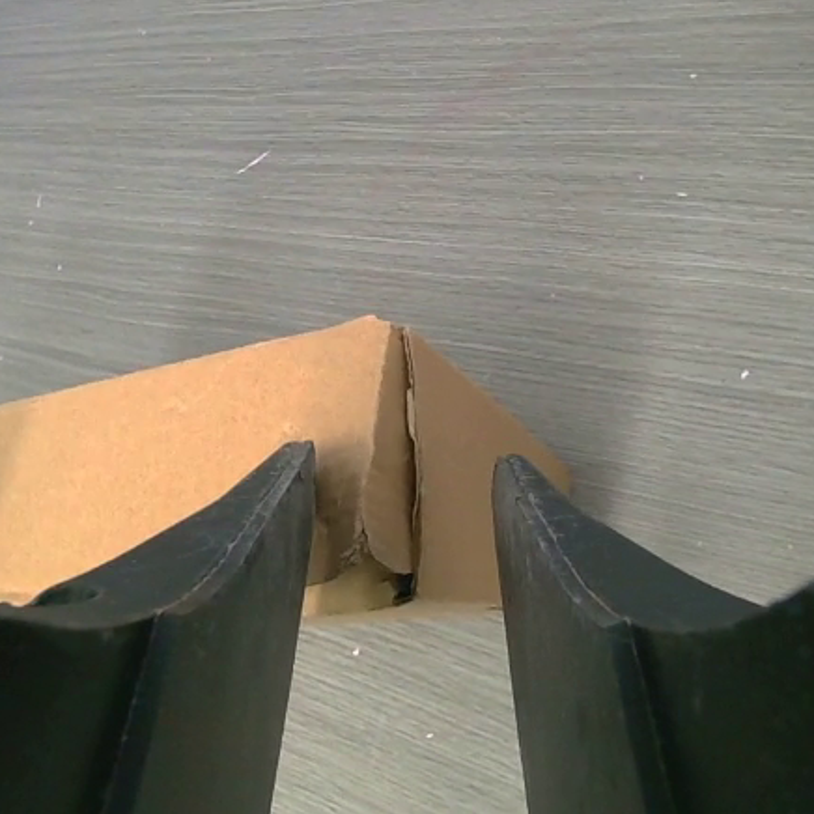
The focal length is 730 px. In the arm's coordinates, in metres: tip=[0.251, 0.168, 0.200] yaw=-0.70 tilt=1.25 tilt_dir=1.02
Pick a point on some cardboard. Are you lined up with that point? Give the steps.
Cardboard: at (28, 491)
Where the gripper would land, going straight down: (416, 475)
Error right in the picture ≈ -0.109 m
Error up in the picture ≈ 0.004 m
Picture right, in the arm's axes = (cos(yaw), sin(yaw)) = (cos(-0.70), sin(-0.70)) = (0.765, -0.644)
Picture up, in the arm's axes = (-sin(yaw), cos(yaw)) = (0.644, 0.765)
Move = error right × picture right + error up × picture up = -0.109 × (0.765, -0.644) + 0.004 × (0.644, 0.765) = (-0.081, 0.073) m
Target = tip + move = (0.251, 0.168) + (-0.081, 0.073) = (0.170, 0.241) m
Length of the move = √((-0.081)² + 0.073²) = 0.109 m
Lined up (within 0.02 m)? 0.109 ≥ 0.02, so no
